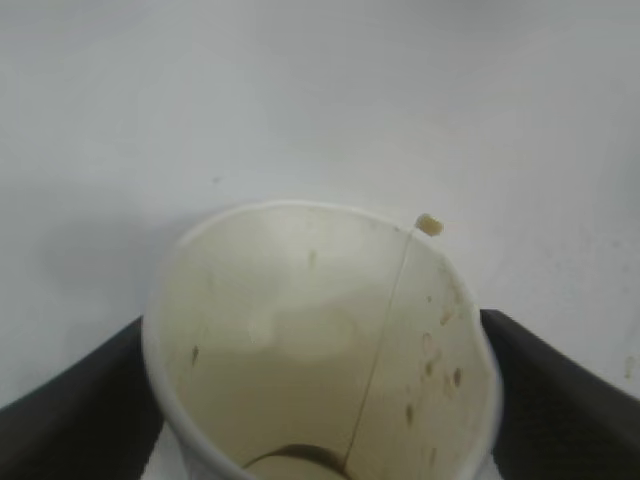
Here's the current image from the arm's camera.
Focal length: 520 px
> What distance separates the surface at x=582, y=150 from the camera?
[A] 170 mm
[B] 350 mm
[A] 170 mm
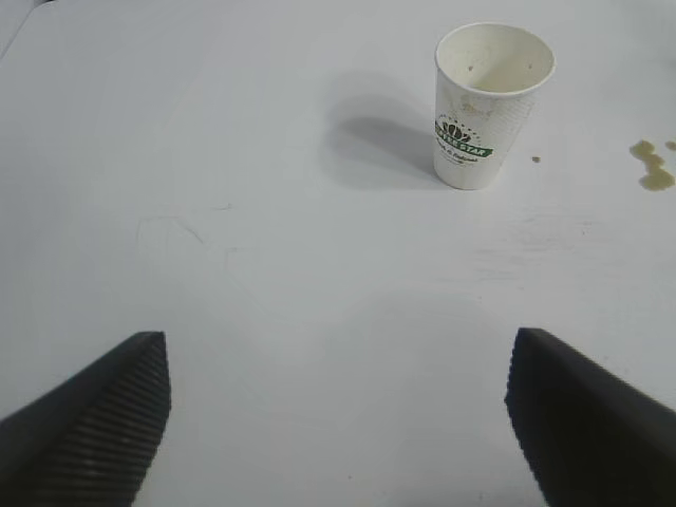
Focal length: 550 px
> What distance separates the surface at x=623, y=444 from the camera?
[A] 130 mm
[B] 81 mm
[B] 81 mm
